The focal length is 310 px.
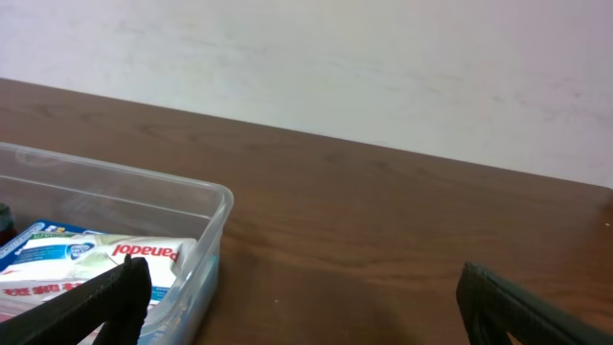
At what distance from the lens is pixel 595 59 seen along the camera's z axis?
1.636 ft

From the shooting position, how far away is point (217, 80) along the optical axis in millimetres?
582

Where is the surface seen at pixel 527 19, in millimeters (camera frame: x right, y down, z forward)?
(351, -238, 483)

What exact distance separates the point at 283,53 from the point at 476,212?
0.40 meters

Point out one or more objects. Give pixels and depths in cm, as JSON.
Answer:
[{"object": "Panadol box", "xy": [105, 255], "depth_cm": 21.7}, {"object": "white wall", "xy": [334, 57], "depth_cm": 54.0}]

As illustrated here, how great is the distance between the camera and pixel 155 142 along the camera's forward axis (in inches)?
19.95

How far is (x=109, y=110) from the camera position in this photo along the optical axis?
22.99 inches

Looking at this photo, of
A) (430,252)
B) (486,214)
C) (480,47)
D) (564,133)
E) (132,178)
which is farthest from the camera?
(564,133)

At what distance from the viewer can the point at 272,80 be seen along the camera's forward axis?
57.0 centimetres

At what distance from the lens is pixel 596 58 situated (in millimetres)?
498

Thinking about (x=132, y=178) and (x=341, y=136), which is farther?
(x=341, y=136)

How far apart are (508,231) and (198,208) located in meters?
0.41

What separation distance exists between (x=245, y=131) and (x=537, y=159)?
558 millimetres

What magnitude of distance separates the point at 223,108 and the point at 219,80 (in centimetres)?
5.6

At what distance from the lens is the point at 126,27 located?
559 mm

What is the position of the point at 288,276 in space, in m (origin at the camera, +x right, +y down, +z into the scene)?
(-0.015, 0.105, 0.310)

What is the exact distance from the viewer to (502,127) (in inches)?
22.30

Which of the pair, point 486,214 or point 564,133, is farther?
point 564,133
